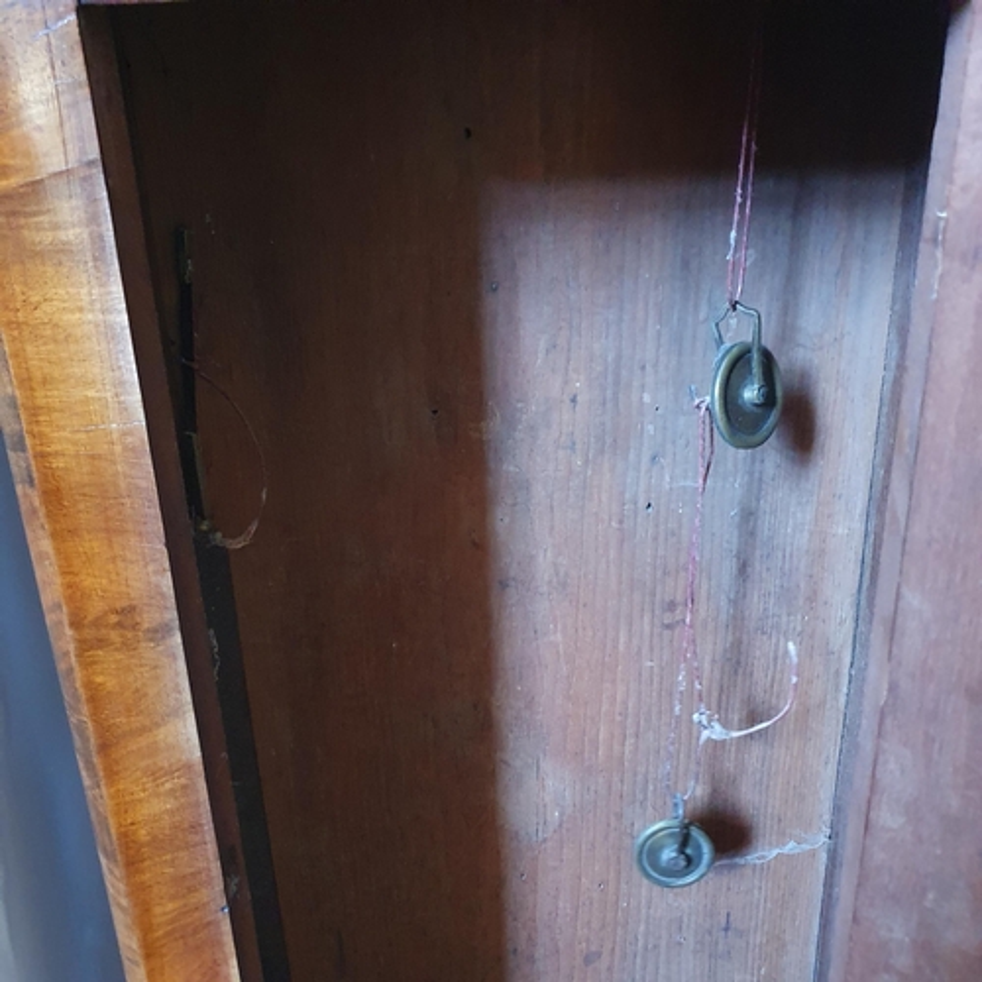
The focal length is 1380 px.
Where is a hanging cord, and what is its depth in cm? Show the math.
Location: (692, 645)
Edges: (680, 818), (704, 397)
Apparent span = √((704 − 680)² + (818 − 397)²) = 422 px
Real span ≈ 21.5 cm
Distance from the camera = focal length × real span / apparent span = 1380 × 21.5 / 422 = 70.3 cm
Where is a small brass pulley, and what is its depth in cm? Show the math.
Location: (745, 385)
Edges: (737, 301), (749, 448)
Apparent span = √((749 − 737)² + (448 − 301)²) = 147 px
Real span ≈ 6.7 cm
Distance from the camera = focal length × real span / apparent span = 1380 × 6.7 / 147 = 62.9 cm
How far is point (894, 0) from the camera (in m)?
0.59
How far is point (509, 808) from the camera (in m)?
0.72
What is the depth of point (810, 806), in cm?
73.4
